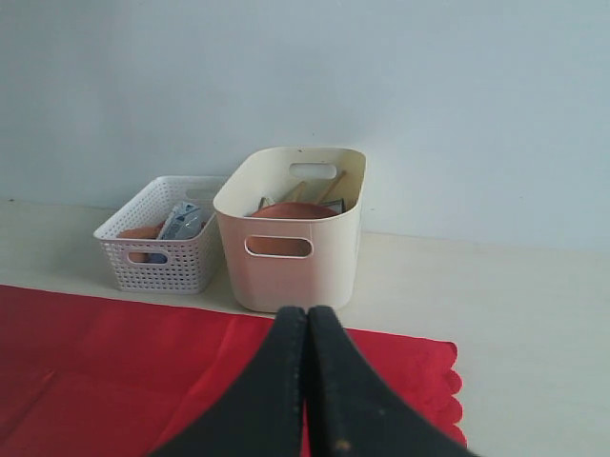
Query: Can you see whether the surface at 599,258 or the surface at 348,388 is farther from the camera?
Result: The surface at 599,258.
Query: Estimate how far from the lens the surface at 313,56 is. Answer in inches.
Result: 26.1 inches.
Query: Is the surface at 383,352 nearer than 11 inches to the camera or not?
Result: No.
Query: So how far away from us is the surface at 165,288 in this picture, in inches?
Result: 25.4 inches.
Query: Give me the depth of the surface at 420,212. Answer in inches.
Result: 28.8 inches.
Query: Now find how far the surface at 383,352 is from the surface at 165,288. Answer in inches.
Result: 12.3 inches.
Query: is the surface at 305,51 further away than 50 inches from cam
Result: No.
Query: How much is the distance from the surface at 420,212 to the surface at 313,56, in inches?
Result: 11.3 inches.
